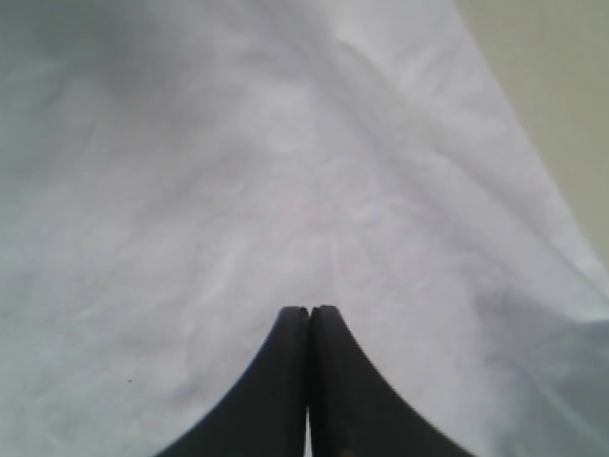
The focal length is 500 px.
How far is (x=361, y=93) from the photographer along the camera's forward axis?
0.174 m

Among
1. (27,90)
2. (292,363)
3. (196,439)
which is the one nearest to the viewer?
(196,439)

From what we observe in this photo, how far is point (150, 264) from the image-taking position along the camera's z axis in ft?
0.570

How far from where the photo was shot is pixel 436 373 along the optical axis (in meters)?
0.180

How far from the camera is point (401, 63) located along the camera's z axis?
17.5 cm

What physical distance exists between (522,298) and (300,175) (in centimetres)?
9.0

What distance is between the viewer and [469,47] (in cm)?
17.6

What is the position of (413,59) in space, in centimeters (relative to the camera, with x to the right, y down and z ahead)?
(3.8, -5.9, 17.5)

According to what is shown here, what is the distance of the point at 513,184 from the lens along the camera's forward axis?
0.179 m

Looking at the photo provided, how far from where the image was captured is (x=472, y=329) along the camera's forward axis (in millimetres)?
180

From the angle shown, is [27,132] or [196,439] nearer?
[196,439]

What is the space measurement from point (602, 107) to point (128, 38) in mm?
168

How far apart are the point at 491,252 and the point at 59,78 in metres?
0.160

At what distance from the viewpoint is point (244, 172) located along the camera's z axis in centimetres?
17.4

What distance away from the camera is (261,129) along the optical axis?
173 mm

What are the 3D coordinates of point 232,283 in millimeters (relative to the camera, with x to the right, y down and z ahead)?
(-25, 19, 175)

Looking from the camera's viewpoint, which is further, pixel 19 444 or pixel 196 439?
pixel 19 444

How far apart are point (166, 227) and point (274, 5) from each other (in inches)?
3.36

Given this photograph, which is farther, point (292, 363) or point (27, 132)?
point (27, 132)

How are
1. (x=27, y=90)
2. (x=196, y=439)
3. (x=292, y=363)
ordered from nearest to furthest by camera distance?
1. (x=196, y=439)
2. (x=292, y=363)
3. (x=27, y=90)

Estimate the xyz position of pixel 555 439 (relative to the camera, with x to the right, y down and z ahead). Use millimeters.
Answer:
(89, 74, 182)

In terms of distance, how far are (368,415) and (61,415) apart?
0.139 m

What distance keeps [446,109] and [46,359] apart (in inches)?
6.37
